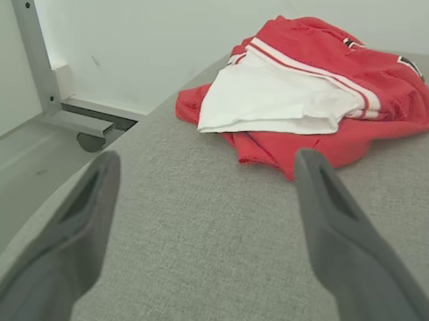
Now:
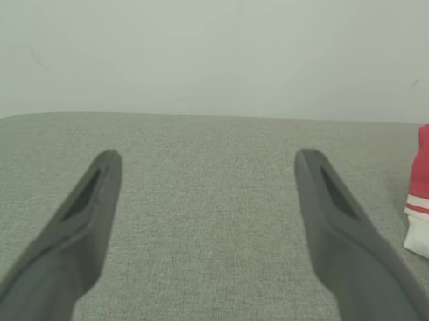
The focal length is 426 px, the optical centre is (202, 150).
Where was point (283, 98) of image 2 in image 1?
out of view
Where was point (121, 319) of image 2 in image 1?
[414, 184]
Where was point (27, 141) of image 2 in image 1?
hidden
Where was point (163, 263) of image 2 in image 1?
out of view
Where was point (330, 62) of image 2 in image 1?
out of view
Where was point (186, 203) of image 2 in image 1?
out of view
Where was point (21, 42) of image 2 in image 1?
out of view
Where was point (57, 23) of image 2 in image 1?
out of view
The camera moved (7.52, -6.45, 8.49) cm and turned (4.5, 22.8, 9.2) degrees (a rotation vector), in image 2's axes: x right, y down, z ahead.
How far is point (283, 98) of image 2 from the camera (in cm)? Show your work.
In image 1: out of view, so can't triangulate
Depth by eye ≈ 67.4 cm
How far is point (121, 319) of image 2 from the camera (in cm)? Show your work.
In image 1: (414, 184)
Lens distortion: small
Without the rotation = (414, 184) rotated by (-4.5, -22.8, -9.2) degrees = (235, 195)
Shift in y = 195 − 319 = -124 px
Pixels from centre = 195 − 150 = 45 px
Depth = (focal length × move down − pixels from centre × move ahead) ÷ shift = (426 × (-6.45) − 45 × 8.49) ÷ (-124) = (-2747.7 − 382.05) ÷ (-124) = -3129.75 ÷ (-124) = 25.2 cm
